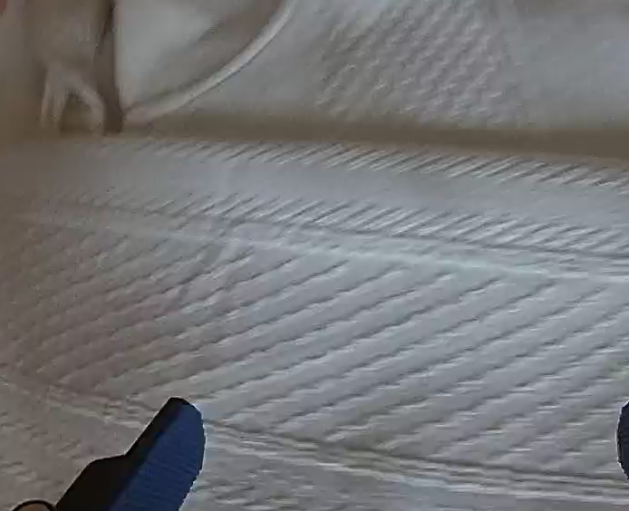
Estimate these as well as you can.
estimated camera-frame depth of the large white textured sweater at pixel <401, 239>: 184 mm
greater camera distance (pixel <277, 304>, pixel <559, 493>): Pixel <277, 304>
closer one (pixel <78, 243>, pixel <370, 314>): Pixel <370, 314>
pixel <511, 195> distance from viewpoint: 176 mm
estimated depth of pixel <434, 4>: 208 mm
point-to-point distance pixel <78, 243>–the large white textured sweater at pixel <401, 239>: 131 mm
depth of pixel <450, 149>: 187 mm
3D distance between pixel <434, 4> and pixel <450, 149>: 69 mm
